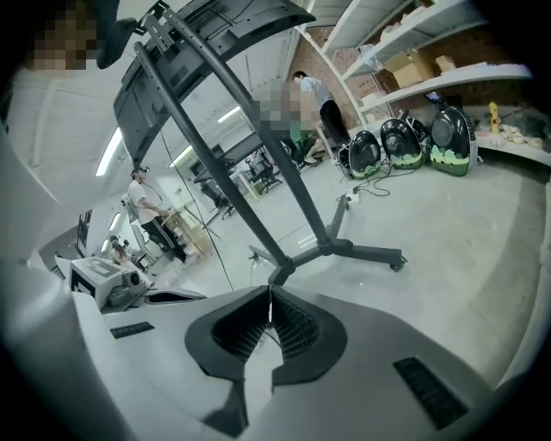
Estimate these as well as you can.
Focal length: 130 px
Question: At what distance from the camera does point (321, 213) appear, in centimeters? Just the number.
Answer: 96.9

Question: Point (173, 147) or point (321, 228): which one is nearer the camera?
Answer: point (321, 228)

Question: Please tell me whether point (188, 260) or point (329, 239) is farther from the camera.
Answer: point (188, 260)

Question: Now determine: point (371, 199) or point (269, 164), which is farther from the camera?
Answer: point (269, 164)

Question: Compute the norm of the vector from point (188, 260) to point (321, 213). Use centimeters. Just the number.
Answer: 212.1

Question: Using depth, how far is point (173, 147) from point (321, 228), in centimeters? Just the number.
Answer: 473.3

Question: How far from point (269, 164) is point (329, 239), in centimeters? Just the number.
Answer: 277.5

